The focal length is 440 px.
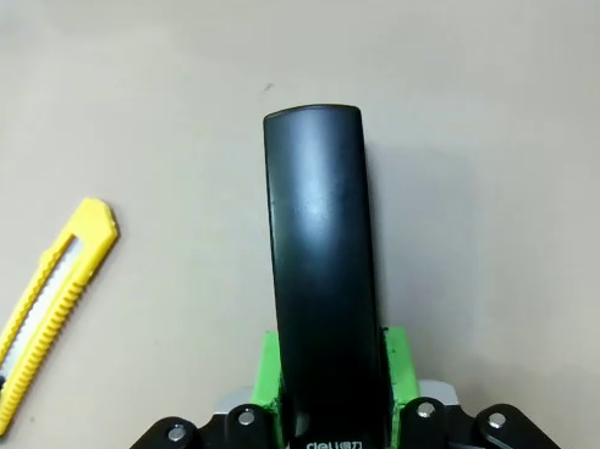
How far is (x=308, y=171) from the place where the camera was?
0.115 m

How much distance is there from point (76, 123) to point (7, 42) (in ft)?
0.317

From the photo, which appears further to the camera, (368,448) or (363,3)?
(363,3)

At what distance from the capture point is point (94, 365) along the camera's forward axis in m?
0.170

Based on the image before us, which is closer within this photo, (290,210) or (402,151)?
(290,210)

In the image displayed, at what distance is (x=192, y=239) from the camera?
172mm

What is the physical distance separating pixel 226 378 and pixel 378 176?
0.314 feet

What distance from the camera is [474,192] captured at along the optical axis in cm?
16.0

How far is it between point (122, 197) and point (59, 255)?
0.127ft

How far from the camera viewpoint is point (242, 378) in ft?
0.525

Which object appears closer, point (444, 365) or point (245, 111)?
point (444, 365)

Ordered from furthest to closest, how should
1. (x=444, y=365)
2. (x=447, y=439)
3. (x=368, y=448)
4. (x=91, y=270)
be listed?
(x=91, y=270), (x=444, y=365), (x=368, y=448), (x=447, y=439)

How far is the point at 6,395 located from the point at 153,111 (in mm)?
148

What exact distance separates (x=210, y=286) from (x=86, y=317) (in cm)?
6.0

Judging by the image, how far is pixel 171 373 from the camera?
0.539 feet

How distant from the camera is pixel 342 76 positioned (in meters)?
0.176

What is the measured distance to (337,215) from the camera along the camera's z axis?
0.375 feet

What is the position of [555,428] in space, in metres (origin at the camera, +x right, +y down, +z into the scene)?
(0.098, 0.077, 0.139)

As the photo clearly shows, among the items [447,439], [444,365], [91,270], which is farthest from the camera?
[91,270]

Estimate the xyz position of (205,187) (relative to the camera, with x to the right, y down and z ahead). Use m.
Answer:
(-0.038, -0.015, 0.175)

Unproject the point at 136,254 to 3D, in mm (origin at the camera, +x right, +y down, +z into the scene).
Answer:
(-67, 12, 175)

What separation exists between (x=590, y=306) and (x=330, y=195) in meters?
0.116

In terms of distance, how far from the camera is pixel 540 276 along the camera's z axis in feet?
0.494
